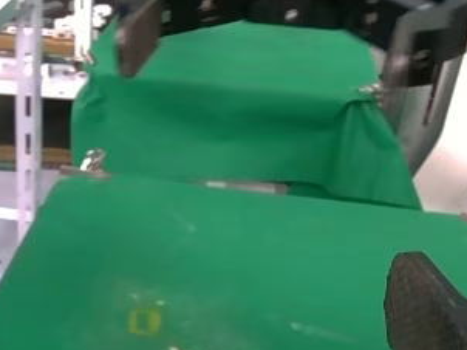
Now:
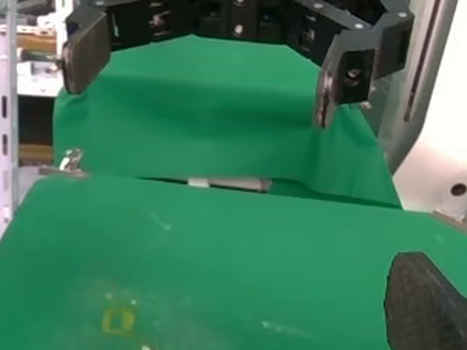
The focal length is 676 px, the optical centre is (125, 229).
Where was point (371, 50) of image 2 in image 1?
[441, 30]
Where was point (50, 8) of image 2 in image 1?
[67, 11]
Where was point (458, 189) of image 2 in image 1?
out of view
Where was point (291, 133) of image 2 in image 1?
[311, 136]
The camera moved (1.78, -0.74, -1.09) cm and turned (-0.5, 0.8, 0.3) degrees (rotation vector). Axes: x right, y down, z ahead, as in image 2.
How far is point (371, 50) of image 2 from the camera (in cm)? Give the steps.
Match in image 1: (441, 30)
Lens distortion: small
Corrected for the turn = (441, 30) rotated by (0.5, -0.8, -0.3) degrees = (429, 23)
Disparity in x = 429 - 371 = 58 px
Pixels from centre = 429 - 125 = 304 px
Depth = (focal length * move right - pixels from centre * move ahead) / disparity = (676 * 1.78 - 304 * (-1.09)) / 58 = (1203.28 - (-331.36)) / 58 = 1534.64 / 58 = 26.5 cm
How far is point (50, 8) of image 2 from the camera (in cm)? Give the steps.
Match in image 1: (67, 11)
Lens distortion: small
Corrected for the turn = (67, 11) rotated by (0.5, -0.8, -0.3) degrees = (56, 5)
Disparity in x = 56 - 50 = 6 px, too small to triangulate
Depth: about 173.0 cm
